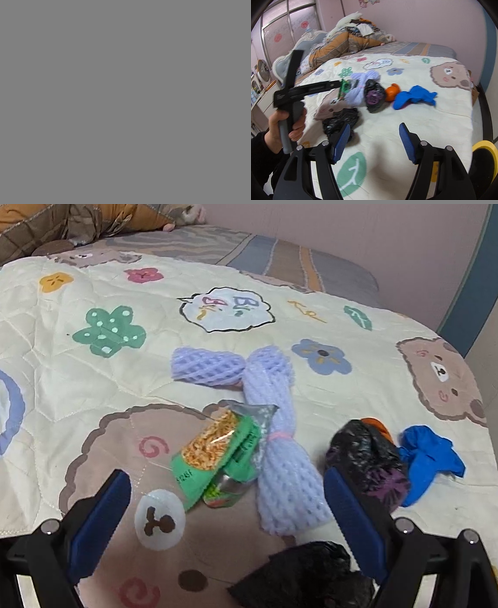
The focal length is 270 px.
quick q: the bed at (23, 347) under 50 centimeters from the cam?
yes

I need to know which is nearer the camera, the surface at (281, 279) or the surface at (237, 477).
surface at (237, 477)

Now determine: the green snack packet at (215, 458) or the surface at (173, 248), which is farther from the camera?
surface at (173, 248)

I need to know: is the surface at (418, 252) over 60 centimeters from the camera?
yes

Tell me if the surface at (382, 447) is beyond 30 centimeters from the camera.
no

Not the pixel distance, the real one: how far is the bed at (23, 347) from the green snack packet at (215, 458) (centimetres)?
26.9

